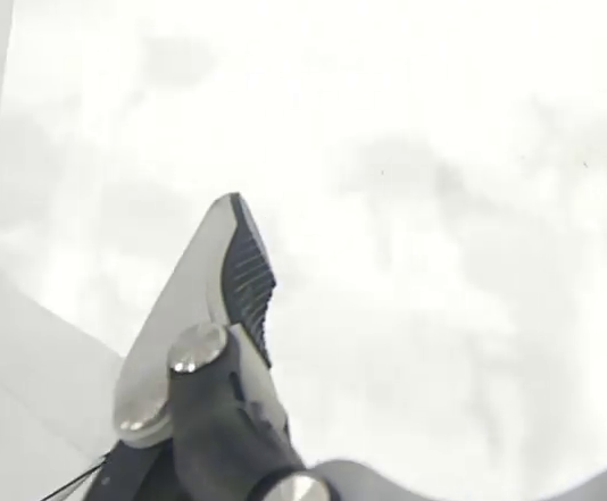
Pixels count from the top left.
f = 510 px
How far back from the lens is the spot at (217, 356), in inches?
Around 3.6 inches
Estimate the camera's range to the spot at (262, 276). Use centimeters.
Around 11.9 centimeters
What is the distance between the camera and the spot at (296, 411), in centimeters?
Around 35.0 centimeters
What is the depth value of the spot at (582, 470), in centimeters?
Around 24.2 centimeters
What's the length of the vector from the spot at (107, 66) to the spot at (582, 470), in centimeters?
Around 37.7 centimeters
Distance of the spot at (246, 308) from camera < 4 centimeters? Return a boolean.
False
